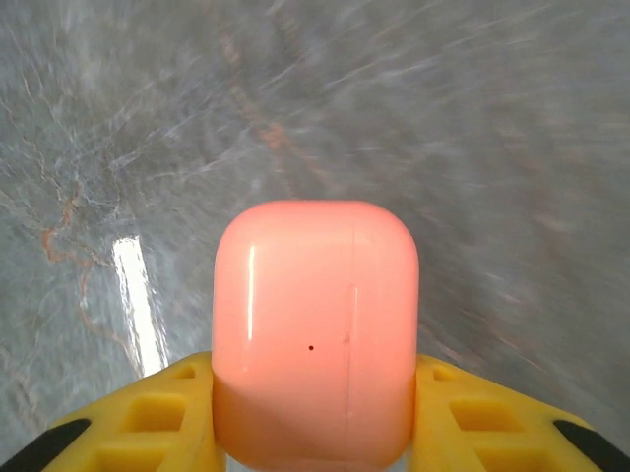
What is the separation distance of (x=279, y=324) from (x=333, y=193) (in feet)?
0.30

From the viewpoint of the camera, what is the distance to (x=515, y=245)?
0.16m

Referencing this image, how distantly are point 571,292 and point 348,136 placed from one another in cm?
11.3

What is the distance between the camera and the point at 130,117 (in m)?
0.16

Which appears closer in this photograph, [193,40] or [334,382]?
[334,382]

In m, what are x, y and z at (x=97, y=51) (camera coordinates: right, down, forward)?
(-0.095, -0.078, 0.163)

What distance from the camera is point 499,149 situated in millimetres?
163

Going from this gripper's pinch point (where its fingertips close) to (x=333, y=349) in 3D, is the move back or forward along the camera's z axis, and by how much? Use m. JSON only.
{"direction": "back", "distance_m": 0.019}

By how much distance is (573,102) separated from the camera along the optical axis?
0.544ft

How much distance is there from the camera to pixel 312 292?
0.247ft

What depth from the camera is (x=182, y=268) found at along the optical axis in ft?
0.51

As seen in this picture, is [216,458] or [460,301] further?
[460,301]

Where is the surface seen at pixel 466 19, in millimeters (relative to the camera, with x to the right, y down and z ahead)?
(65, -94, 168)

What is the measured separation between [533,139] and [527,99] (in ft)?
0.06

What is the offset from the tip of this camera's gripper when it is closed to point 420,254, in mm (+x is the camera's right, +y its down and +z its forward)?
(42, -26, 65)

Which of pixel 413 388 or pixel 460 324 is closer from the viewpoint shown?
pixel 413 388

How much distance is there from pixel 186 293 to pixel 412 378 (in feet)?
0.35

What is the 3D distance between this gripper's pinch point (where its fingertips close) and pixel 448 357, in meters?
0.08

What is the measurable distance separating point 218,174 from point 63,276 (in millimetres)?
75

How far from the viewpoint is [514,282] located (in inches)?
6.24

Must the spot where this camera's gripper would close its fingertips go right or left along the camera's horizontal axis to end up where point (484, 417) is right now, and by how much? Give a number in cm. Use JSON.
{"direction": "right", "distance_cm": 3.0}

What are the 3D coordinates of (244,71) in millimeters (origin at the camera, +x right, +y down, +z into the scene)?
(-32, -69, 164)

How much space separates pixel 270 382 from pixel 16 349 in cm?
13.7

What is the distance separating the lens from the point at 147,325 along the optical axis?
0.15m

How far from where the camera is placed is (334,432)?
7.4cm
